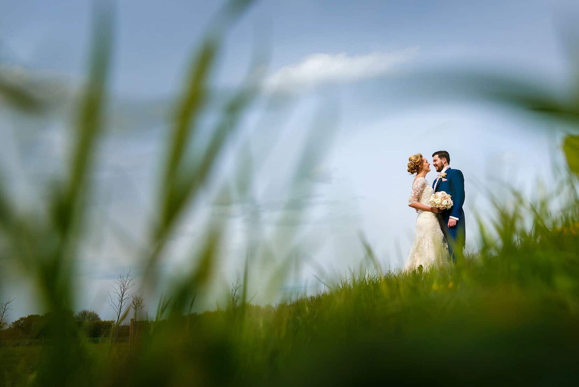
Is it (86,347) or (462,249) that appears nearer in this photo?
(86,347)

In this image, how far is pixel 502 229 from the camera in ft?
7.29

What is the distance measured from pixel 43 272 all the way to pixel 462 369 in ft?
1.37

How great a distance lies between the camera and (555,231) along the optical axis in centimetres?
200

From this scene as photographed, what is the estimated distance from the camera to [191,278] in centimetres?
61

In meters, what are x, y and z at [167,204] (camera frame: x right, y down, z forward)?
(-0.12, 0.01, 0.52)

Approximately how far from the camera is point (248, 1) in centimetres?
58

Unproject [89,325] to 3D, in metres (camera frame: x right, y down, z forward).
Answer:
(-0.36, 0.24, 0.94)

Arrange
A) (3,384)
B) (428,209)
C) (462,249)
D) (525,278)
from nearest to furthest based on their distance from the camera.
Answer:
(3,384) → (525,278) → (462,249) → (428,209)

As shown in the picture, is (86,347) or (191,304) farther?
(86,347)

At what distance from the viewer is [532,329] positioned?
63cm

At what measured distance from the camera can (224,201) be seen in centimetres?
72

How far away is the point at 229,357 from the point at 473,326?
0.35 metres

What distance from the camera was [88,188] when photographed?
50 cm

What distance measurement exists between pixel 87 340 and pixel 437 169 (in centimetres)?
931

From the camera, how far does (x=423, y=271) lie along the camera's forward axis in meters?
4.25

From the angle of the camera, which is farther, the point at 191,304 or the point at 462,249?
the point at 462,249

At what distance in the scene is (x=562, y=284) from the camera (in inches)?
59.3

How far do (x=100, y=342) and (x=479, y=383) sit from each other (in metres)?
0.70

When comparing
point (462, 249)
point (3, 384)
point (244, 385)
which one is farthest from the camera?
point (462, 249)

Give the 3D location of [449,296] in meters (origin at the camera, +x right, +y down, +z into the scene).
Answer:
(0.52, 0.33, 1.67)

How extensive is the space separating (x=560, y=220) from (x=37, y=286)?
85.3 inches

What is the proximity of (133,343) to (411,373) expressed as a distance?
473 mm
